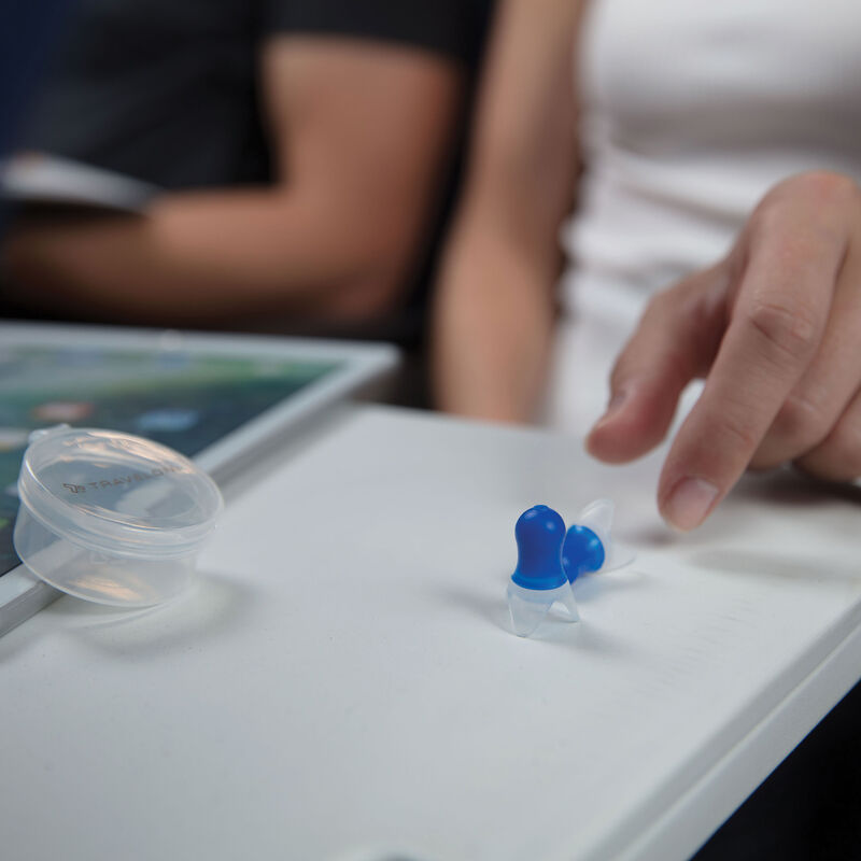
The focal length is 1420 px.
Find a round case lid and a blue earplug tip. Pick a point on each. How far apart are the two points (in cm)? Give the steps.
Round case lid: at (117, 492), depth ≈ 27.3 cm
Blue earplug tip: at (539, 549), depth ≈ 25.7 cm
Gap across the image ≈ 8.0 cm
Depth gap = 27.3 − 25.7 = 1.6 cm
Distance = √(gap across the image² + depth gap²) = √(8.0² + 1.6²) = 8.2 cm
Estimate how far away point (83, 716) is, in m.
0.235
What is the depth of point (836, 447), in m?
0.303
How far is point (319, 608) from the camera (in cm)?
26.2
